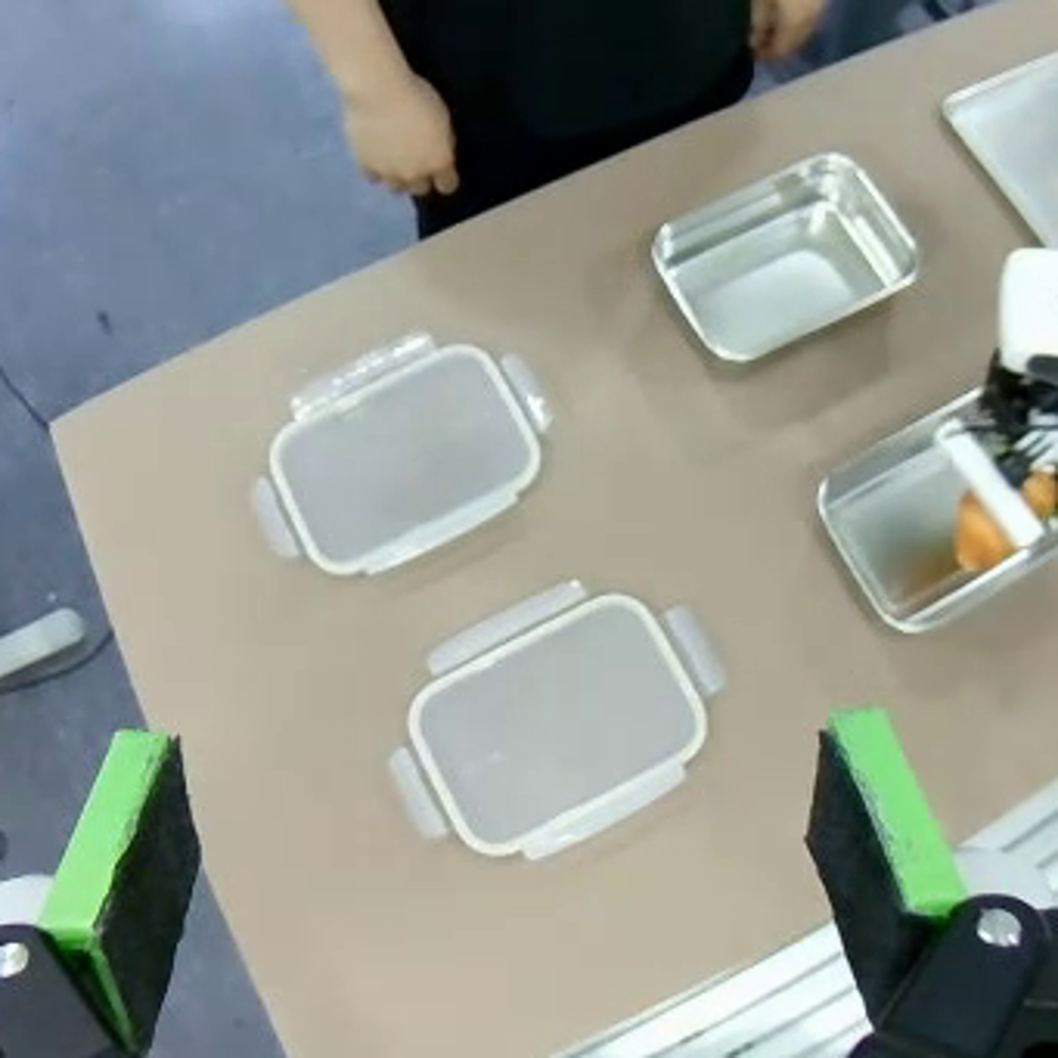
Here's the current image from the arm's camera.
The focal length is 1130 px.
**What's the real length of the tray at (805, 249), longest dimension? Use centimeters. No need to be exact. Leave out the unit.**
19

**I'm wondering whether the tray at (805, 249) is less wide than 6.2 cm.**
No

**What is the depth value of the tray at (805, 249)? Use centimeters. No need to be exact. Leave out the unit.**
88

